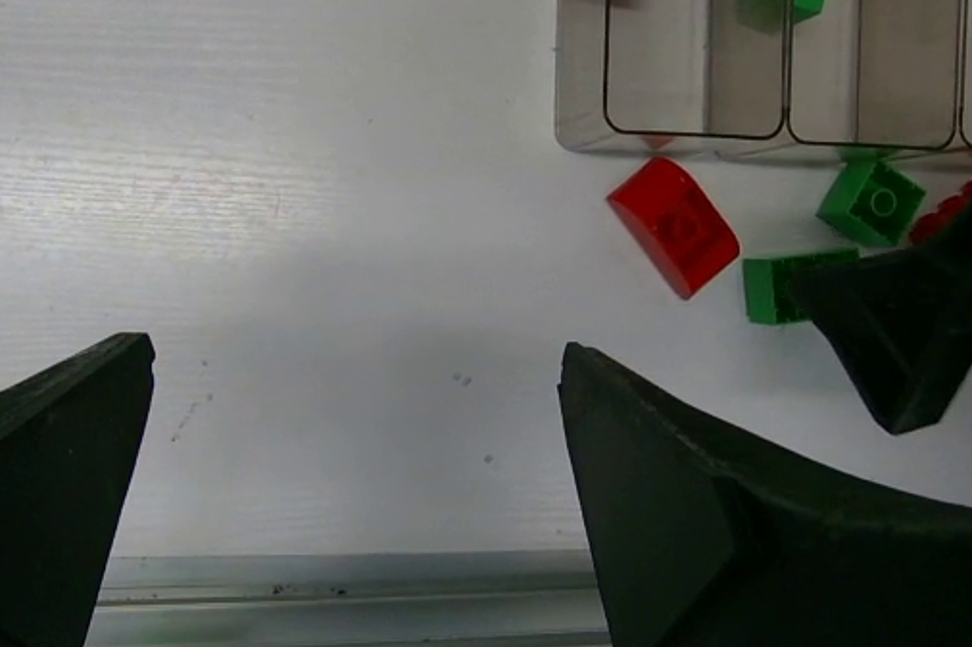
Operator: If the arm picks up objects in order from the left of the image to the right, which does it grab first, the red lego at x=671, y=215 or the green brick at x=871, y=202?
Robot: the red lego
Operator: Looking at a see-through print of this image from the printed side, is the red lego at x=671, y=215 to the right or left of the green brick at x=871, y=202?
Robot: left
